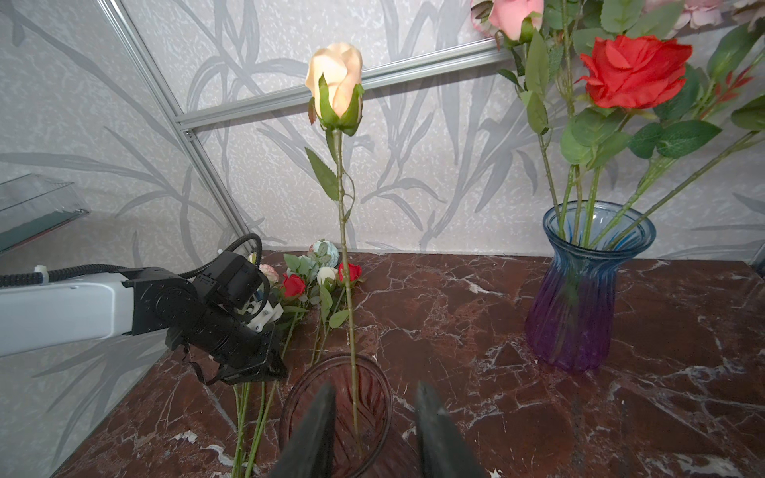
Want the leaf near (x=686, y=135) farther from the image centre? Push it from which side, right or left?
Left
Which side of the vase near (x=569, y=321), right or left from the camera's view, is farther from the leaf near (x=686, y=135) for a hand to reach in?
Left
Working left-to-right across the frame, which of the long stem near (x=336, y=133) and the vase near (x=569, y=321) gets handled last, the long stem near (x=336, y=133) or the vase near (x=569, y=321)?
The vase
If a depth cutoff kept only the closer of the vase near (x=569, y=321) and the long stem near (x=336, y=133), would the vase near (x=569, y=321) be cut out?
Yes
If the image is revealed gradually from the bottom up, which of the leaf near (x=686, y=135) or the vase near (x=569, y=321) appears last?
The leaf
